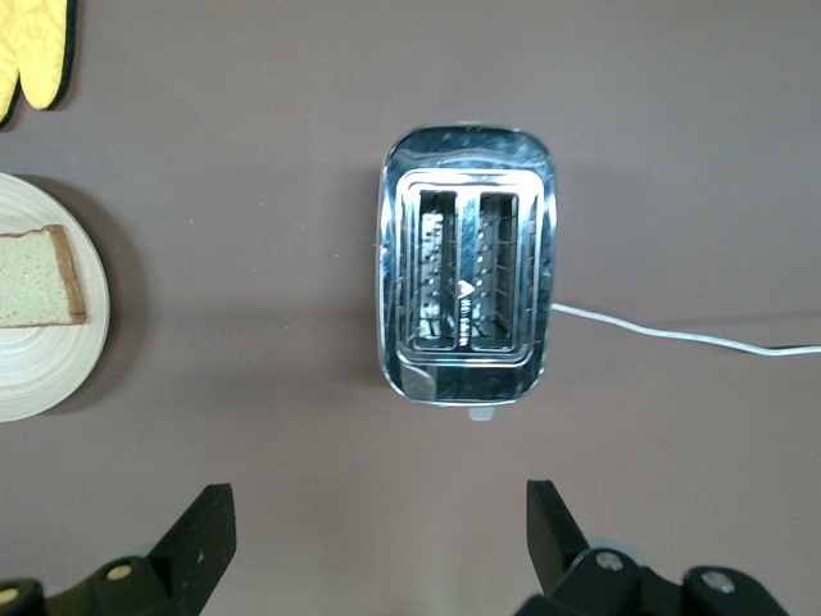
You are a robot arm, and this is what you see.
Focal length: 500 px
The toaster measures 6 inches across.
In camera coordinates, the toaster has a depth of 18 inches.
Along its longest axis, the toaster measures 10 inches.
